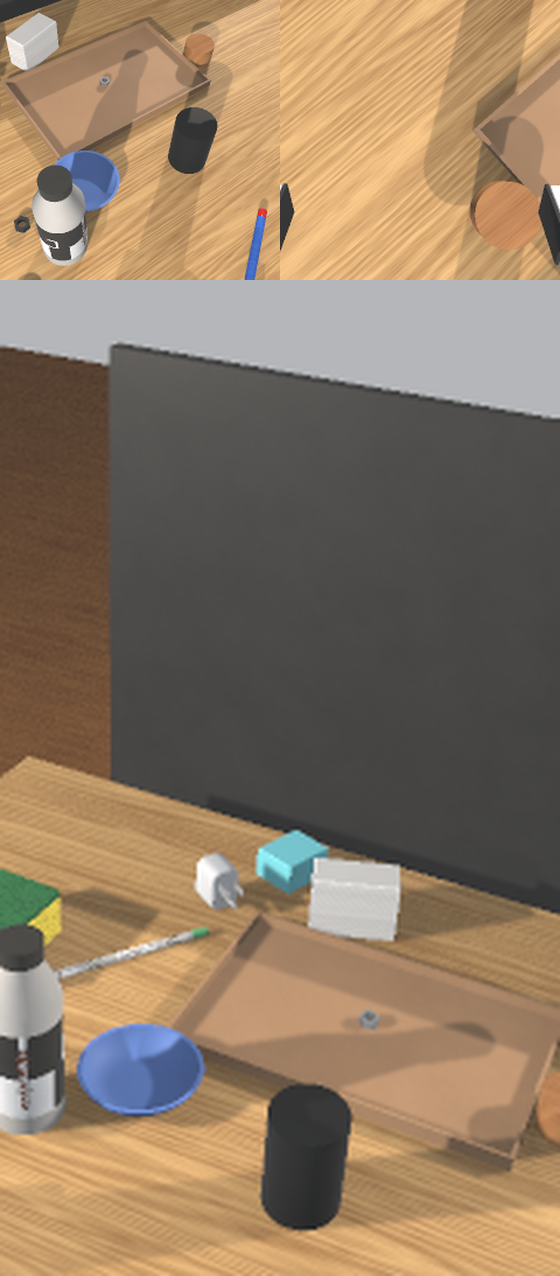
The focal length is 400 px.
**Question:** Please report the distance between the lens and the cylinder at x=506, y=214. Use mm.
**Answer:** 260mm.

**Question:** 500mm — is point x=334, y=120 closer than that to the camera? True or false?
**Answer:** True.

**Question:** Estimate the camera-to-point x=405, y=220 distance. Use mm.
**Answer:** 289mm.

